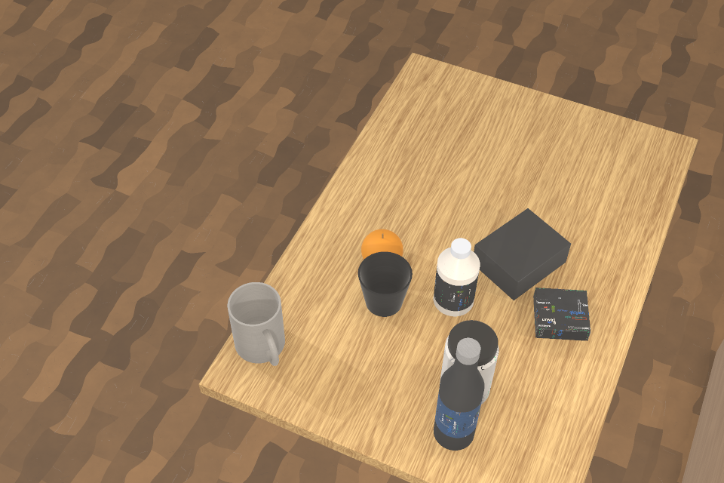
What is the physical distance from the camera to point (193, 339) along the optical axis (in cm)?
220.4

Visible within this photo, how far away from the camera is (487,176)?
5.551 feet

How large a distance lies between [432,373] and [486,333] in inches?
5.93

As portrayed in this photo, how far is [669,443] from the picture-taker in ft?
6.718

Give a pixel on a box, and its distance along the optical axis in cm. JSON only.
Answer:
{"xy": [561, 314], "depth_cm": 147.9}

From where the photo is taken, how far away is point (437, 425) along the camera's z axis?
1.339 meters

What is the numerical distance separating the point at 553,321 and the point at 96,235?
134.8 cm

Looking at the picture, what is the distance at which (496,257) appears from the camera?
1515mm

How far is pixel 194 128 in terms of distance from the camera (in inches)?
103.52

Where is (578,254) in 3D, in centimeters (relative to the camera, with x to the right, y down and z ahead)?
(36.3, 2.2, 158.5)

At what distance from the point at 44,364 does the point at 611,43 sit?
6.106ft

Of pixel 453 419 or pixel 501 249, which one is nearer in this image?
pixel 453 419

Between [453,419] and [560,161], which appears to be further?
[560,161]

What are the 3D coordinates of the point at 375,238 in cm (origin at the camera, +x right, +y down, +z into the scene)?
(2.3, -0.5, 152.5)

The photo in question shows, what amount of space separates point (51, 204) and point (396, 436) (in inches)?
56.21

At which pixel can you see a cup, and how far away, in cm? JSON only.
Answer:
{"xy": [385, 280], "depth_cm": 152.7}

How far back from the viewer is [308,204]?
246.0 cm

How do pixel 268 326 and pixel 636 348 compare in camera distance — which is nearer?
pixel 268 326

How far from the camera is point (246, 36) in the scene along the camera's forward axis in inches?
113.10
